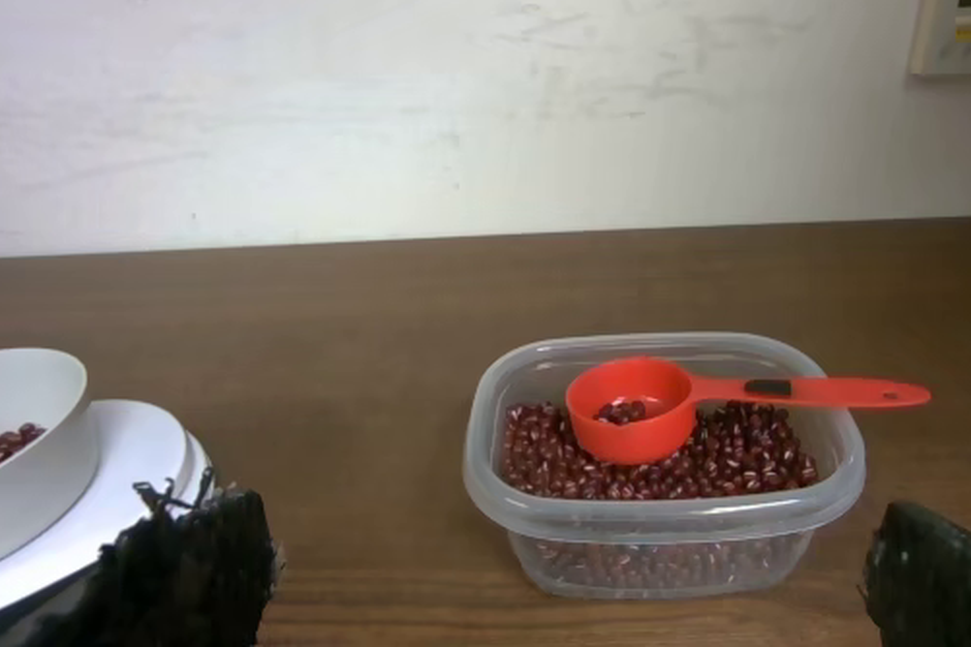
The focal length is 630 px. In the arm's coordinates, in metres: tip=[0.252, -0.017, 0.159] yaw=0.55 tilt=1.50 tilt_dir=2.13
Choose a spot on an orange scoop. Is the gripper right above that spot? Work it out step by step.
Orange scoop: pixel (646, 378)
Going straight down, the gripper lands: below the image
Offset right in the image ≈ 0.027 m
Offset up in the image ≈ 0.185 m
Image right, in the arm's axes = (cos(yaw), sin(yaw)) = (cos(0.55), sin(0.55)) = (0.853, 0.523)
Image up, in the arm's axes = (-sin(yaw), cos(yaw)) = (-0.523, 0.853)
Move = offset right · image right + offset up · image up = 0.027 · (0.853, 0.523) + 0.185 · (-0.523, 0.853) = (-0.074, 0.172) m
New position = tip + move = (0.252, -0.017) + (-0.074, 0.172) = (0.178, 0.155) m
Length of the move = √((-0.074)² + 0.172²) = 0.187 m
Lined up (within 0.02 m)? 0.187 ≥ 0.02, so no
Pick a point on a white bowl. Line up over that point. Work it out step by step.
White bowl: pixel (26, 384)
Going straight down, the gripper lands: below the image
Offset right in the image ≈ -0.281 m
Offset up in the image ≈ 0.181 m
Image right, in the arm's axes = (cos(yaw), sin(yaw)) = (cos(0.55), sin(0.55)) = (0.853, 0.523)
Image up, in the arm's axes = (-sin(yaw), cos(yaw)) = (-0.523, 0.853)
Move = offset right · image right + offset up · image up = -0.281 · (0.853, 0.523) + 0.181 · (-0.523, 0.853) = (-0.334, 0.007) m
New position = tip + move = (0.252, -0.017) + (-0.334, 0.007) = (-0.082, -0.010) m
Length of the move = √((-0.334)² + 0.007²) = 0.334 m
Lined up before moving (within 0.02 m)? 0.334 ≥ 0.02, so no
